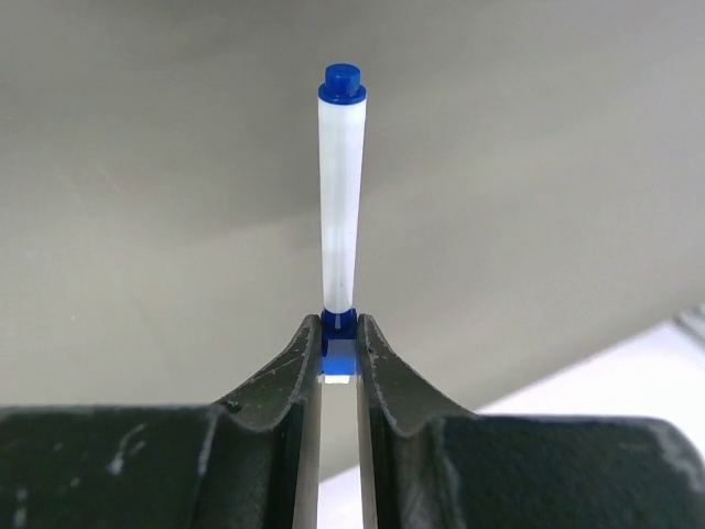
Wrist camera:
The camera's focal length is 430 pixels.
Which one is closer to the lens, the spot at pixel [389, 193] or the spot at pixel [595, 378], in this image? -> The spot at pixel [389, 193].
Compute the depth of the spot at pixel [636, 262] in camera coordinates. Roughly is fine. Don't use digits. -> Three hundred thirty-eight millimetres.
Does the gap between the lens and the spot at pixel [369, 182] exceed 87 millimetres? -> Yes.
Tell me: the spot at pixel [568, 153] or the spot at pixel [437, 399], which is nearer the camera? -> The spot at pixel [437, 399].
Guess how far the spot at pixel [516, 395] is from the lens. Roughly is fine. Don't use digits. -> Four hundred five millimetres.
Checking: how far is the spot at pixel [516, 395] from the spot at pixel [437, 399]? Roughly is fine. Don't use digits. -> Three hundred sixty-five millimetres.
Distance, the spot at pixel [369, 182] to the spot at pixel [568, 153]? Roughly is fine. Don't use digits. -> One hundred twenty millimetres.
